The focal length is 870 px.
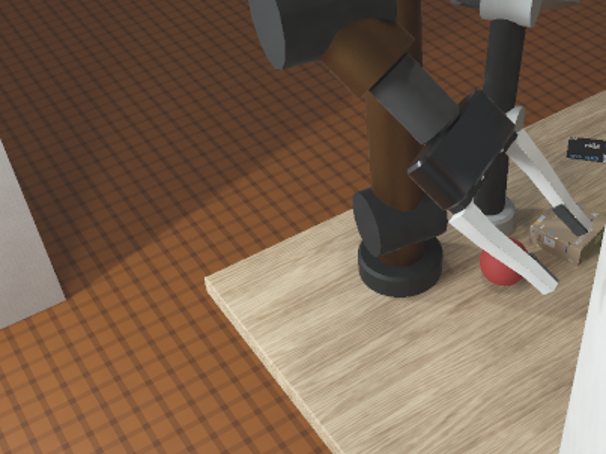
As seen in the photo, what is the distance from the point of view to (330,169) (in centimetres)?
252.9

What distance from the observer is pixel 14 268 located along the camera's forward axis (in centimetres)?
208.5

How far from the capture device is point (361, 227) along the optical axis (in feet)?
3.46

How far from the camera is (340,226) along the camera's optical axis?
46.30 inches

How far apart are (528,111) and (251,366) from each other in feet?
4.09

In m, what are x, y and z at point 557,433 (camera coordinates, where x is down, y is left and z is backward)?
(0.220, -0.270, -0.898)

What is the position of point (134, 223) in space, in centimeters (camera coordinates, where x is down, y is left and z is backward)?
(-0.9, 46.0, -242.2)

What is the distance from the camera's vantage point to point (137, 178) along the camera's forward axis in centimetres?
257.3

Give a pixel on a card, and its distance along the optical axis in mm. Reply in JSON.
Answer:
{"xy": [594, 149], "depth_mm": 1252}

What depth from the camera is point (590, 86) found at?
8.973 feet

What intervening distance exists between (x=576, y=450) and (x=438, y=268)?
36.0cm

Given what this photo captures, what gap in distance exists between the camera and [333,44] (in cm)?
63.7

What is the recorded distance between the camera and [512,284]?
1.05 meters

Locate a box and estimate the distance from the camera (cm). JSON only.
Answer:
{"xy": [563, 239], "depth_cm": 107.7}
